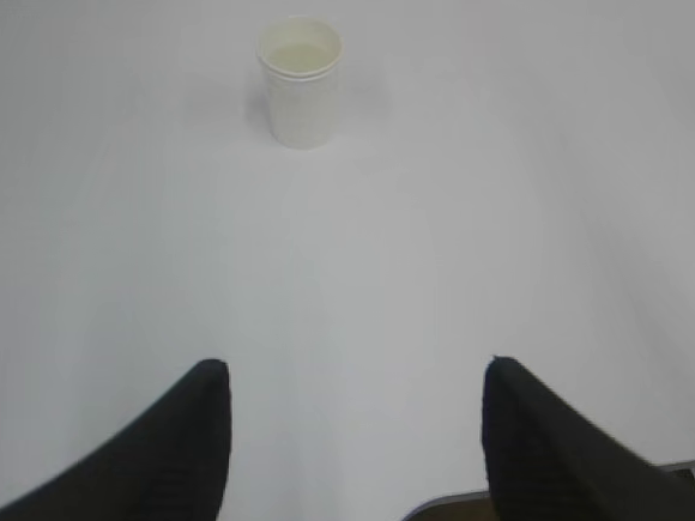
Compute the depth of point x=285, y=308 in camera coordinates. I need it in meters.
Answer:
Close to 0.412 meters.
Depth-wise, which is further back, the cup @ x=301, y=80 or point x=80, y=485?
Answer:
The cup @ x=301, y=80, by depth.
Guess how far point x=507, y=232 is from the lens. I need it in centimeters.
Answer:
46.0 centimeters or so.
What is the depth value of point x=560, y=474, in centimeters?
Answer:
It's roughly 8.2 centimeters from the lens.
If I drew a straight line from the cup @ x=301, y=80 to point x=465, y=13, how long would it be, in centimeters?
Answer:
Estimated: 29.6 centimeters.
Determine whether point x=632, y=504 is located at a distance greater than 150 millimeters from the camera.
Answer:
No
